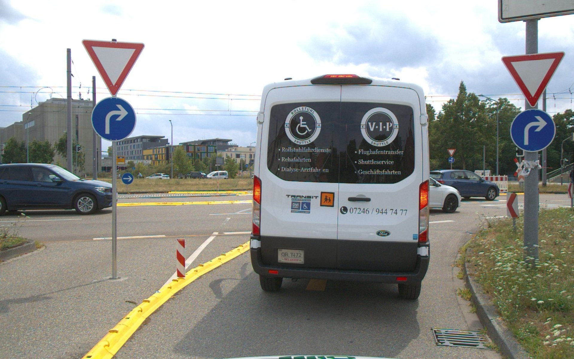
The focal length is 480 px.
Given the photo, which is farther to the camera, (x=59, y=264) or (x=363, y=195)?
(x=59, y=264)

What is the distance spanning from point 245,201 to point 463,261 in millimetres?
13361

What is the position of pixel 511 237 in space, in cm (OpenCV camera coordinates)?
(439, 116, 964)

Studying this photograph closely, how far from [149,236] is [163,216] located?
13.8ft

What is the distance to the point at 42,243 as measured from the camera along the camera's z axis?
10.1 m

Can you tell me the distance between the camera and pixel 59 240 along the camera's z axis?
34.3 feet

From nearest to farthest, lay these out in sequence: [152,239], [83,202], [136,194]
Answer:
[152,239] → [83,202] → [136,194]

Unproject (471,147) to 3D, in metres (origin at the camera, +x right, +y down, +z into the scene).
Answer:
(22.26, -3.39, 59.70)

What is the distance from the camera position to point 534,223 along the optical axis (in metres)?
11.0

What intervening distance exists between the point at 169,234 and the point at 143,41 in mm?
5298

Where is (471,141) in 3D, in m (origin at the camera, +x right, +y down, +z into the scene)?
(22.27, -4.17, 59.74)

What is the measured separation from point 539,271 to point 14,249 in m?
8.39

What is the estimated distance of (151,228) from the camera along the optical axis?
1252 centimetres

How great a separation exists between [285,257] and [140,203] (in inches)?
587

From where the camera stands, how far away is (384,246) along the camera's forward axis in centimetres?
498

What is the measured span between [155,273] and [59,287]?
1.27 metres

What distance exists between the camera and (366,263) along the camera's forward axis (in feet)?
16.3

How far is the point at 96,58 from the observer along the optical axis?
669 cm

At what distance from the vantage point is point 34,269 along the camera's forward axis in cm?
731

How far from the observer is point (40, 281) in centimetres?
651

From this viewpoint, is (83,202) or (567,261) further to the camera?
(83,202)

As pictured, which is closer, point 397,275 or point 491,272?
point 397,275

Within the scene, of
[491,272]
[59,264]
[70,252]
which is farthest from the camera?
[70,252]
